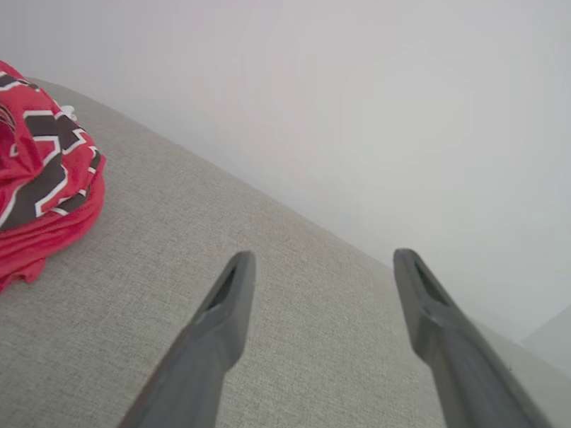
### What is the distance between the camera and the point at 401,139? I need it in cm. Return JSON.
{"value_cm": 54.3}

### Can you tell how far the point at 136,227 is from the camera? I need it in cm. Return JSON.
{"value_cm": 29.6}

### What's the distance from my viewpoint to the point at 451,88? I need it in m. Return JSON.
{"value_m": 0.496}

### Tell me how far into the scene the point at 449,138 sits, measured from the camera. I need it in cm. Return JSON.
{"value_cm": 53.4}

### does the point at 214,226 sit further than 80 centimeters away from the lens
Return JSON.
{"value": false}

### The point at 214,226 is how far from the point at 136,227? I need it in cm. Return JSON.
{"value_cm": 7.0}

